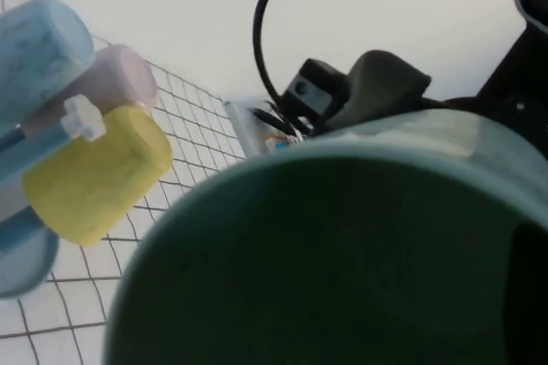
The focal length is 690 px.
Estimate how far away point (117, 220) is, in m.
0.509
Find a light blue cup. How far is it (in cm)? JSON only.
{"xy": [12, 62], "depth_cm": 45.9}
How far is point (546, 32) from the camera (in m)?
0.259
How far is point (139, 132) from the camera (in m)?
0.490
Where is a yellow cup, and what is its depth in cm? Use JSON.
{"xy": [81, 191], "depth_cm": 48.1}
